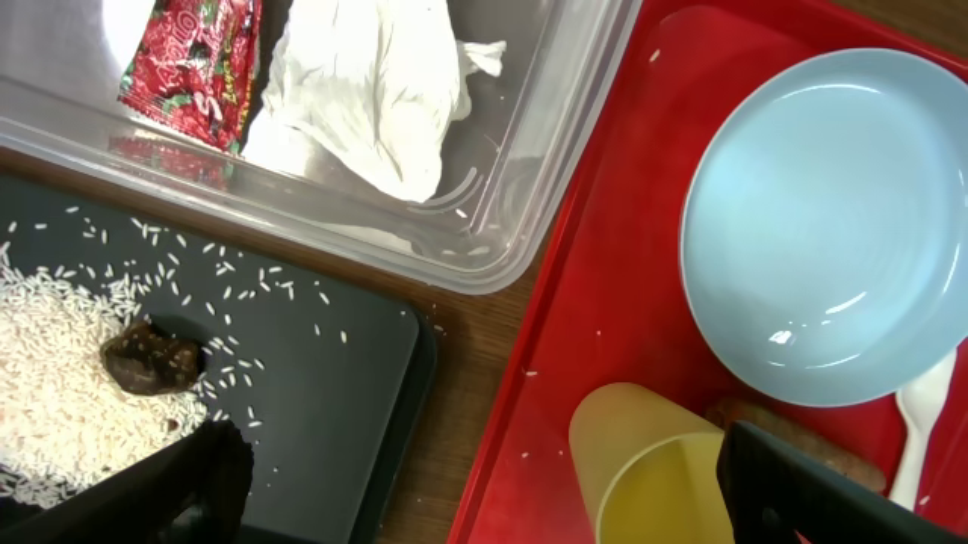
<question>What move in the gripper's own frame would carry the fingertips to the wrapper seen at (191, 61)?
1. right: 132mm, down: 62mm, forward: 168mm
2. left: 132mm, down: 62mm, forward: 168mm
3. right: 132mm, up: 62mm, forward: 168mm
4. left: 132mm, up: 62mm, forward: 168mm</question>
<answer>4</answer>
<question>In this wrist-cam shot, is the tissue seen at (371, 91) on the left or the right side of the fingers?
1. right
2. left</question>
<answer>2</answer>
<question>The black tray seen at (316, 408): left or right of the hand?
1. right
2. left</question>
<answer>2</answer>
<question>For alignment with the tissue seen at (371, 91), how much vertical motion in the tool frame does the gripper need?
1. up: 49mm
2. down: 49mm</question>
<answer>1</answer>
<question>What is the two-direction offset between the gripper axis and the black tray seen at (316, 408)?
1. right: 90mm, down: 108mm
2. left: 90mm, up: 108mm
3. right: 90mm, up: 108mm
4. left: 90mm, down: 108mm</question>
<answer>4</answer>
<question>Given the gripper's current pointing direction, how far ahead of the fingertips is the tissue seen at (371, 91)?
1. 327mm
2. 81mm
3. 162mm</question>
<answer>3</answer>
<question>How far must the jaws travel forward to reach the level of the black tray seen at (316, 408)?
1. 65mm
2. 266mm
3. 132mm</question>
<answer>3</answer>
